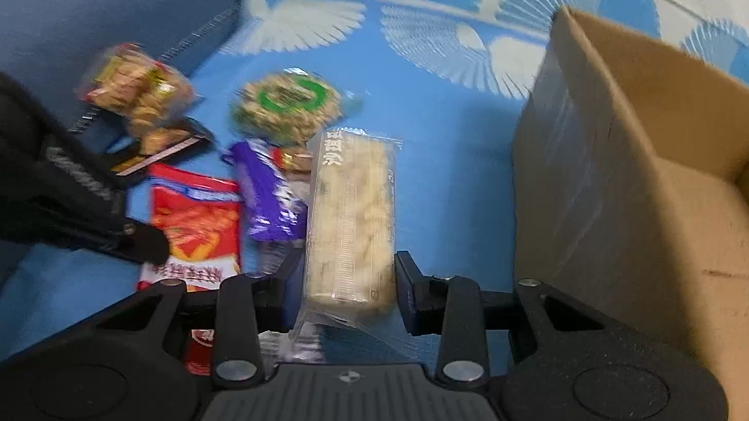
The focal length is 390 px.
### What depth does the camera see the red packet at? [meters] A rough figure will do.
0.23

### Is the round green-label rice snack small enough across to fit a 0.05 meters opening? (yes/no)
no

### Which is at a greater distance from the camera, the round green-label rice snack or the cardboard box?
round green-label rice snack

